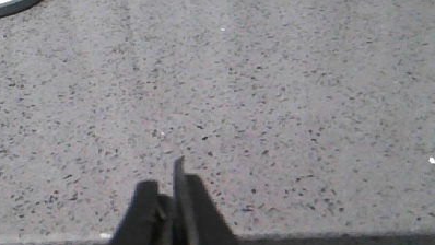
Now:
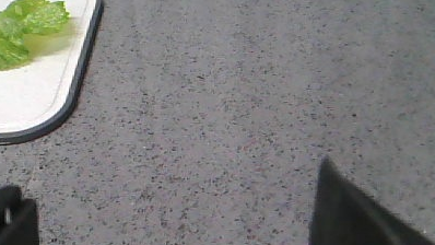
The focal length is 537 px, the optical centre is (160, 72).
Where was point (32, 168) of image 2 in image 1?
out of view
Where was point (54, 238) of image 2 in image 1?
[12, 83]
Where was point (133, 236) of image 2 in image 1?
[101, 79]
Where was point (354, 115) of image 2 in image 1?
out of view
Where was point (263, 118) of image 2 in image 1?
out of view
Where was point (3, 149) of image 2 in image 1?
out of view
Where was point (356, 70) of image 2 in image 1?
out of view
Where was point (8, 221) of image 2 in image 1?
on the gripper
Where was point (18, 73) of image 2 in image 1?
out of view
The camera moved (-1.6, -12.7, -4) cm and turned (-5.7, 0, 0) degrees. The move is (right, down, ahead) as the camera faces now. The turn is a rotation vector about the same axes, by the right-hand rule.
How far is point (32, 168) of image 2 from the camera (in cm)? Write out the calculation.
Match in image 1: out of view, so can't triangulate
Depth ≈ 38.9 cm
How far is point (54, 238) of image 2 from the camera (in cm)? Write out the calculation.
Match in image 1: (12, 83)
Lens distortion: small
Without the rotation = (12, 83) rotated by (5.7, 0, 0) degrees = (12, 29)
Disparity in y = 29 − 238 = -209 px
Pixels from centre = 29 − 72 = -43 px
Depth = (focal length × move down − pixels from centre × move ahead) / disparity = (537 × (-12.7) − (-43) × (-4)) / (-209) = (-6819.9 − 172) / (-209) = -6991.9 / (-209) = 33.5 cm
